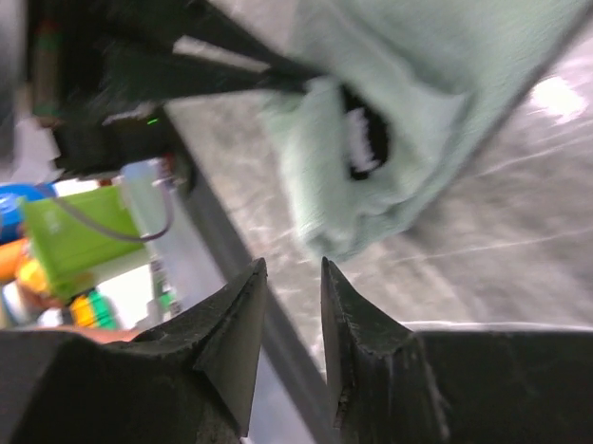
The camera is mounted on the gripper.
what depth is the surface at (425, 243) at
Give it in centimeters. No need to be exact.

Looks like 20 centimeters.

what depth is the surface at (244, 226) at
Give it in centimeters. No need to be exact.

Looks like 41 centimeters.

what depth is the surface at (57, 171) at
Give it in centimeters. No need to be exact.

Looks like 43 centimeters.

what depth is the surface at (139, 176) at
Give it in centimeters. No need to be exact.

Looks like 79 centimeters.

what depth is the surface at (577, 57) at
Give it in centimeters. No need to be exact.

Looks like 12 centimeters.

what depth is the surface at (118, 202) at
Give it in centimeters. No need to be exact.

Looks like 114 centimeters.

